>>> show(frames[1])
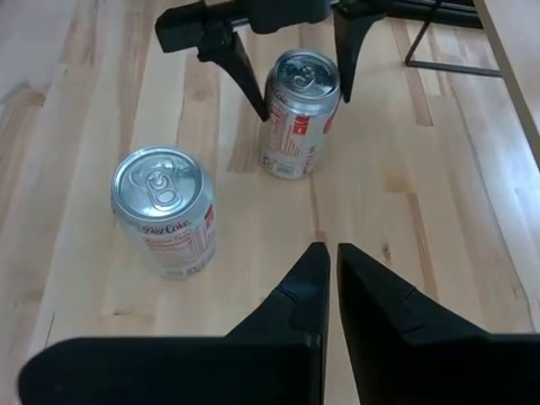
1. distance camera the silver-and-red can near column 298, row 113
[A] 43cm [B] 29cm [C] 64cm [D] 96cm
[B] 29cm
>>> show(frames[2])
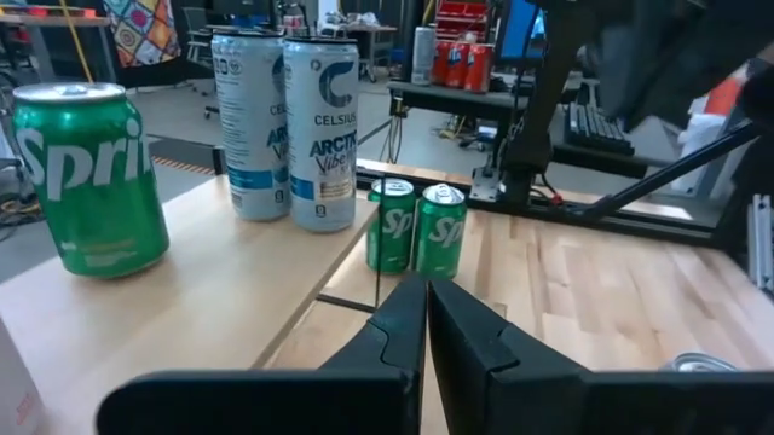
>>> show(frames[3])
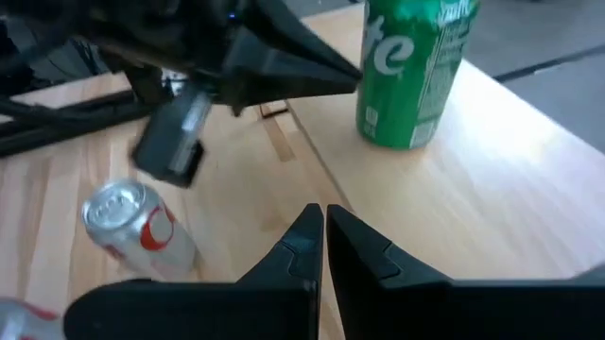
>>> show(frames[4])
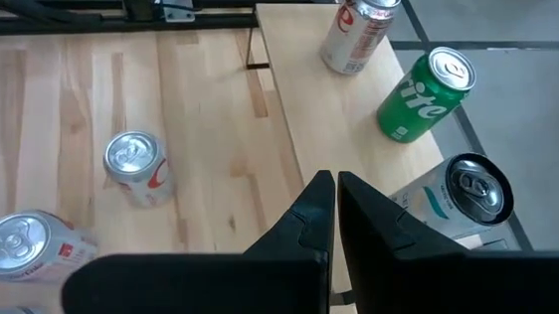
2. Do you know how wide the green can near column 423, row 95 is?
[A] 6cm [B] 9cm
[A] 6cm
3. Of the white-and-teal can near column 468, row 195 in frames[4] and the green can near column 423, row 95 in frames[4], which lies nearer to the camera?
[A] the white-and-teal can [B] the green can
[A] the white-and-teal can
